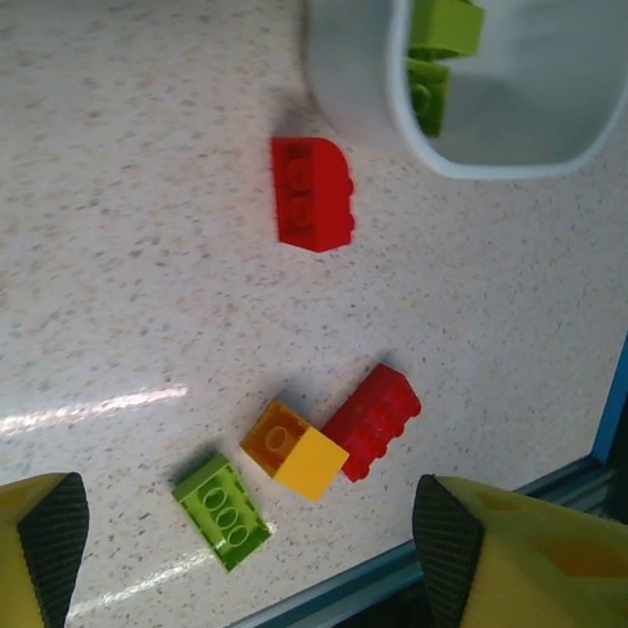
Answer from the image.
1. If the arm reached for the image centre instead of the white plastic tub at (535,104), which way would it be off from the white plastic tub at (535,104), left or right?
left
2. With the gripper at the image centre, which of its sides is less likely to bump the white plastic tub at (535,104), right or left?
left
